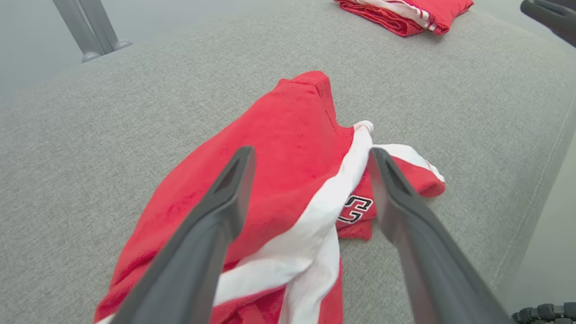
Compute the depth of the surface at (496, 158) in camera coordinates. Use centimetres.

26.7 cm

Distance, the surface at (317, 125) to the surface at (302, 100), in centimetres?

2.5 cm

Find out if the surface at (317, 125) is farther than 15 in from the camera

No

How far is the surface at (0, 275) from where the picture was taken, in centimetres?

18.8 cm

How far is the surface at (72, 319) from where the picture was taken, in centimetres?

17.5 cm

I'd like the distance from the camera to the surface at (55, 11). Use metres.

0.514 m

